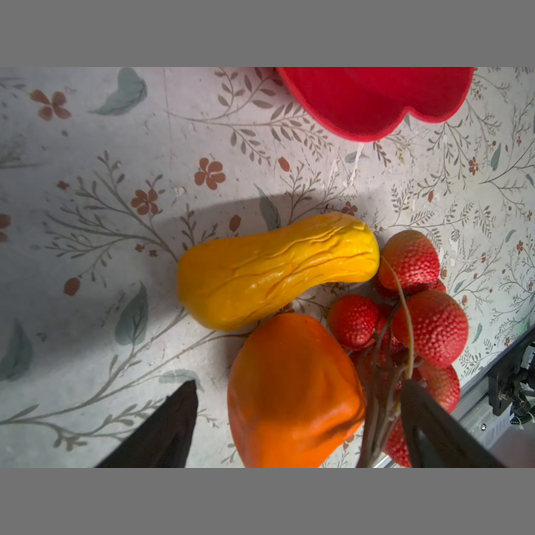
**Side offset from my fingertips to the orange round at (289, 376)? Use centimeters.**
0.3 centimeters left

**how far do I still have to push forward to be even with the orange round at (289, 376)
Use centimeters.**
Approximately 1.5 centimeters

